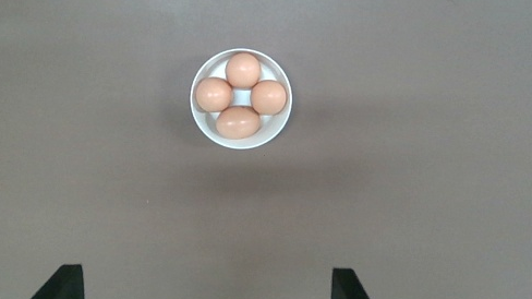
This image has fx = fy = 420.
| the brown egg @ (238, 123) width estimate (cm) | 5 |
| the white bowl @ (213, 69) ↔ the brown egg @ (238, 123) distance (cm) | 8 |
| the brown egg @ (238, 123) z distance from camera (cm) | 50 |
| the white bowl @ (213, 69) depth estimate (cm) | 52 |
